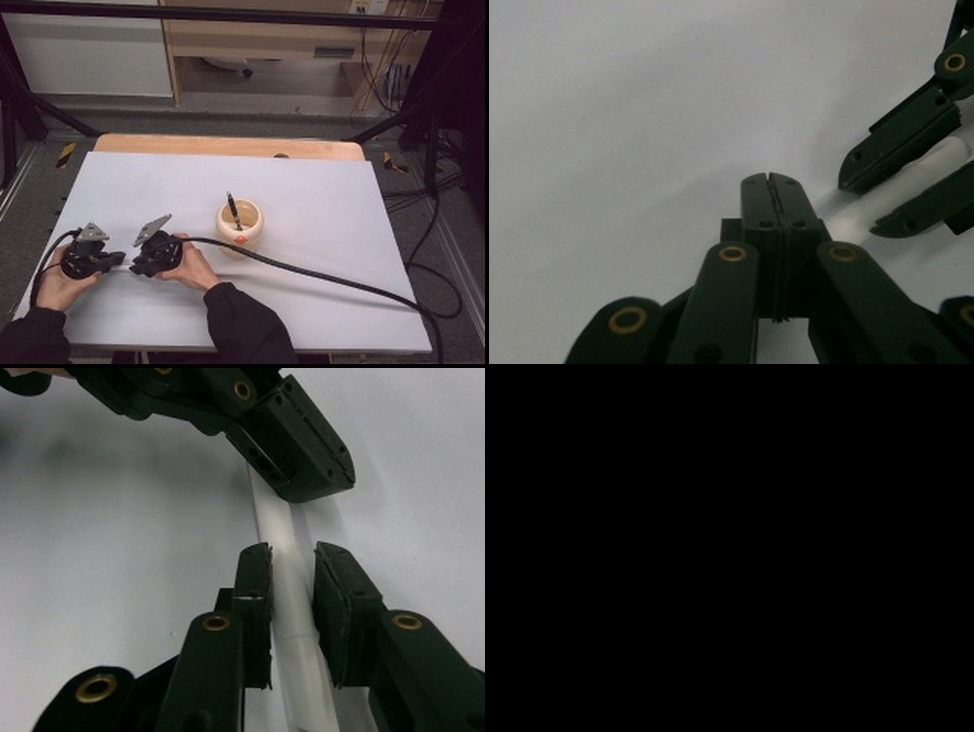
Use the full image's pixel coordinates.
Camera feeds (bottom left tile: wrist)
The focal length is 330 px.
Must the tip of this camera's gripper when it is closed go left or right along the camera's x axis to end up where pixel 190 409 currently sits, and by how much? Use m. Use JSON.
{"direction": "left", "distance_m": 0.031}

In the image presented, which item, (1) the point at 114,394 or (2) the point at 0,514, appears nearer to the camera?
(1) the point at 114,394

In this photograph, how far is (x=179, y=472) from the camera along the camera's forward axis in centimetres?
15.5

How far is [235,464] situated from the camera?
0.494 feet

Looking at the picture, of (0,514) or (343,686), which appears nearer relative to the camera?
(343,686)

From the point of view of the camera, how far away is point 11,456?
18.6 centimetres

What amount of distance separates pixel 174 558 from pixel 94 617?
0.036 m

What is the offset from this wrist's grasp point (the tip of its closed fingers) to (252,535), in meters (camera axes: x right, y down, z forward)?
(-0.012, -0.012, 0.018)

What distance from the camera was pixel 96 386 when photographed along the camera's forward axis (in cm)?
8.7

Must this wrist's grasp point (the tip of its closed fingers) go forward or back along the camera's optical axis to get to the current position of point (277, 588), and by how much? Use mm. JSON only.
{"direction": "back", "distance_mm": 21}

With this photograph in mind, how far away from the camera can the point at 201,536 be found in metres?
0.134

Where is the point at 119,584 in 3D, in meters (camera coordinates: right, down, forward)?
(-0.047, 0.013, 0.131)

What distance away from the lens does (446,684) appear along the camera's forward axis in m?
0.047

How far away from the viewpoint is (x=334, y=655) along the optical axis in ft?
0.236

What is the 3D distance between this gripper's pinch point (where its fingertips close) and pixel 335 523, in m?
0.029

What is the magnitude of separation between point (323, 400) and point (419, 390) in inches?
1.79

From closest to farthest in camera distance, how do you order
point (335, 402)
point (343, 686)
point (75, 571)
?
point (343, 686), point (75, 571), point (335, 402)

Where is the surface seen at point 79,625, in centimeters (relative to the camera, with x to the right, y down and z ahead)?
(-6.0, 2.8, 12.5)

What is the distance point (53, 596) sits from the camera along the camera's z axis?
13.4cm

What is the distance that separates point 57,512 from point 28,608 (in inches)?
1.84

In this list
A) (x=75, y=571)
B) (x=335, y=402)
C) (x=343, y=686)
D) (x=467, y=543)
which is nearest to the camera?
(x=343, y=686)

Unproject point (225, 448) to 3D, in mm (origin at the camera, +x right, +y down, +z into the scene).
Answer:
(-8, -48, 157)

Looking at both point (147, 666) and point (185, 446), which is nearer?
point (147, 666)

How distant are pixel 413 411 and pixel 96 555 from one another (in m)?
0.154

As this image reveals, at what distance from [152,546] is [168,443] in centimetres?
6.0

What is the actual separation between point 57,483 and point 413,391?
0.179 meters

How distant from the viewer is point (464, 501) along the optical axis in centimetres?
11.8
